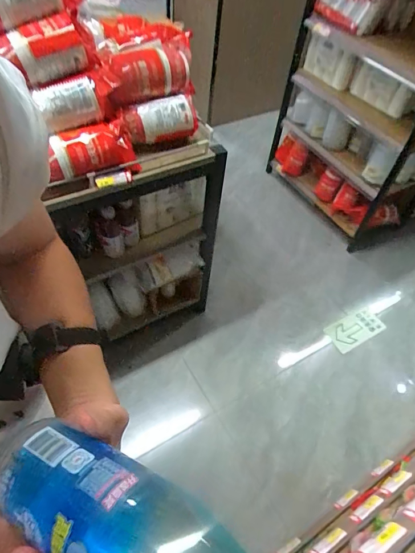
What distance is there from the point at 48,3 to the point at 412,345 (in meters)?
1.859

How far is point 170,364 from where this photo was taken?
5.248 feet

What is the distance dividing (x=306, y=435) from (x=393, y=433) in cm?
37.2

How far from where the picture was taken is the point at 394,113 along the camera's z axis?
1.655 m

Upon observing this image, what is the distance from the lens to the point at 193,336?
170.6 centimetres

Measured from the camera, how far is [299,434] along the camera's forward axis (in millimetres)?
1462

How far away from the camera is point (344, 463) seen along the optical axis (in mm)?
1416

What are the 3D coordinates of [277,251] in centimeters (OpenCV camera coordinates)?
(37.4, -13.6, 202.0)

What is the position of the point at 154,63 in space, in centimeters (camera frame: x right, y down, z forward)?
(-13.1, -52.8, 93.6)

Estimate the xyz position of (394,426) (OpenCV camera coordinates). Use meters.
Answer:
(0.769, 0.618, 1.554)

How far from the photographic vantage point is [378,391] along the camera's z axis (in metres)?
1.647

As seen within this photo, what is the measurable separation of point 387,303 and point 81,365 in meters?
1.785

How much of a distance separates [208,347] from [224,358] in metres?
0.087

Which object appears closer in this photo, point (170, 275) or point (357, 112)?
point (170, 275)

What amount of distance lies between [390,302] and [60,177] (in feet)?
5.348

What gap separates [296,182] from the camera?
2.122 metres

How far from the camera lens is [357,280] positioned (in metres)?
1.918

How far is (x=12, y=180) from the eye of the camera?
0.908 feet

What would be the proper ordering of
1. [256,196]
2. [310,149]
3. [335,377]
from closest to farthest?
[335,377] < [310,149] < [256,196]

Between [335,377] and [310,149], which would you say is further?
[310,149]

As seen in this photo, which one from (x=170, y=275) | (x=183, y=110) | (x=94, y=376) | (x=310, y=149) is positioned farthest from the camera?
(x=310, y=149)

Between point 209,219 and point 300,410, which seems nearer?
point 209,219

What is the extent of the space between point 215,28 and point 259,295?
1690 mm
